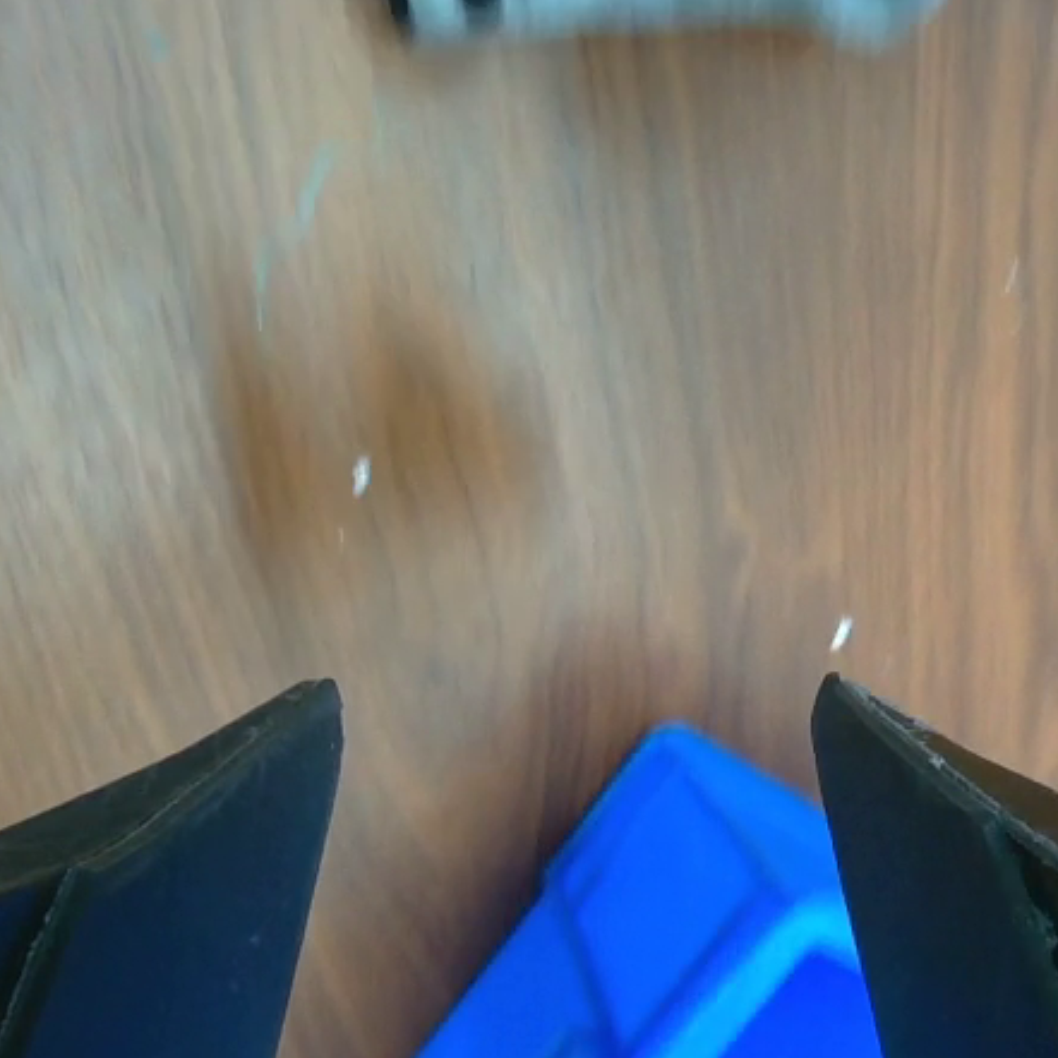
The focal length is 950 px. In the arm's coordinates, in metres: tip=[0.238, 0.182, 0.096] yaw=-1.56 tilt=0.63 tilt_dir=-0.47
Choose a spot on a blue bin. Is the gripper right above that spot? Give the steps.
Blue bin: at (677, 992)
Where the gripper would land: (463, 543)
Gap right in the picture: about 0.025 m
Gap up in the picture: about -0.078 m
Picture right, in the arm's axes = (cos(yaw), sin(yaw)) = (cos(-1.56), sin(-1.56)) = (0.011, -1.000)
Picture up, in the arm's axes = (-sin(yaw), cos(yaw)) = (1.000, 0.011)
Move = gap right * picture right + gap up * picture up = 0.025 * (0.011, -1.000) + (-0.078) * (1.000, 0.011) = (-0.078, -0.026) m
New position = tip + move = (0.238, 0.182) + (-0.078, -0.026) = (0.160, 0.156) m
Length of the move = sqrt((-0.078)^2 + (-0.026)^2) = 0.082 m
Lined up (within 0.02 m)? 0.082 >= 0.02, so no
